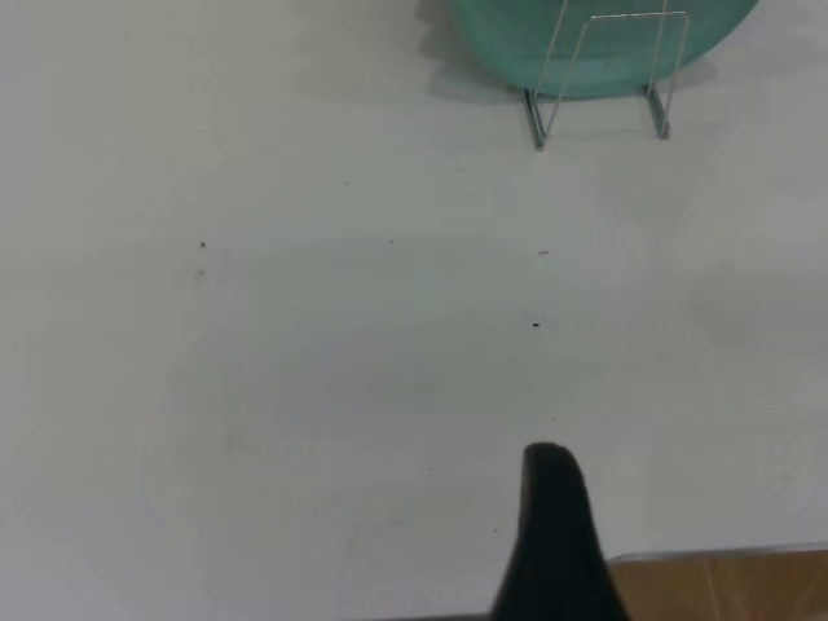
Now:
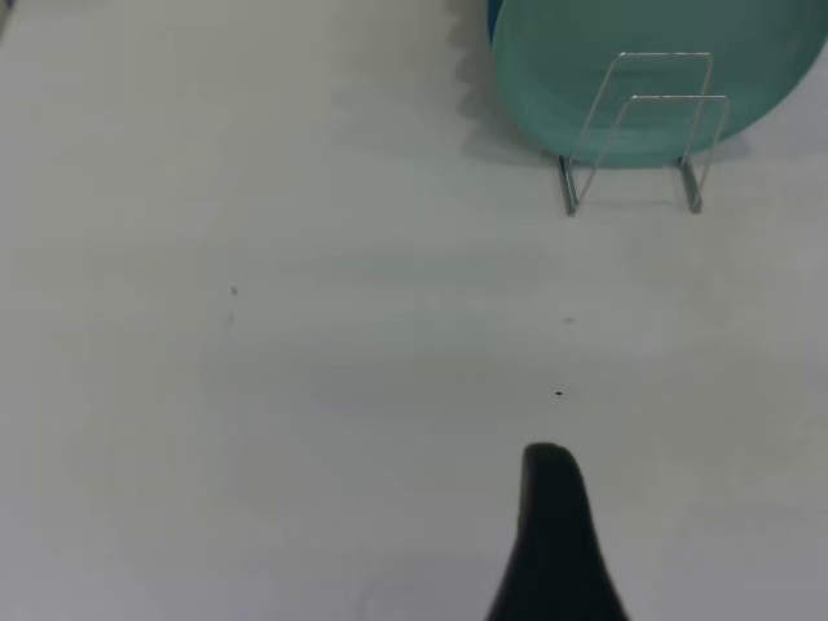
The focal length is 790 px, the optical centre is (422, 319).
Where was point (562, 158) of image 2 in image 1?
[527, 92]
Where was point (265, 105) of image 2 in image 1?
[222, 56]
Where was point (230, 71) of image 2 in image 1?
[184, 24]
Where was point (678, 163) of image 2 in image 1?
[644, 91]
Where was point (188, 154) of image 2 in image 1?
[146, 110]
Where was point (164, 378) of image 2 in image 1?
[138, 335]
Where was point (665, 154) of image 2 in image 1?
[630, 82]
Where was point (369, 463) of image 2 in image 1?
[350, 405]
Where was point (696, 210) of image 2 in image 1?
[664, 136]
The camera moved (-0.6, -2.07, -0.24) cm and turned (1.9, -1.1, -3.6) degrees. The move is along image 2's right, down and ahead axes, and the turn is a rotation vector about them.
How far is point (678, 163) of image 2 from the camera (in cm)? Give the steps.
In image 1: (644, 91)
Lens distortion: small
Without the rotation = (644, 91) rotated by (-1.9, 1.1, 3.6) degrees = (671, 133)
Shift in y = 133 − 163 = -30 px
Pixels from centre = 133 − 319 = -186 px
Depth = (focal length × move down − pixels from centre × move ahead) ÷ shift = (790 × (-2.07) − (-186) × (-0.24)) ÷ (-30) = (-1635.3 − 44.64) ÷ (-30) = -1679.94 ÷ (-30) = 56.0 cm
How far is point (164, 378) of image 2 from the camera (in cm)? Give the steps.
In image 1: (138, 335)
Lens distortion: small
Without the rotation = (138, 335) rotated by (-1.9, 1.1, 3.6) degrees = (154, 344)
Shift in y = 344 − 378 = -34 px
Pixels from centre = 344 − 319 = 25 px
Depth = (focal length × move down − pixels from centre × move ahead) ÷ shift = (790 × (-2.07) − 25 × (-0.24)) ÷ (-34) = (-1635.3 − (-6)) ÷ (-34) = -1629.3 ÷ (-34) = 47.9 cm
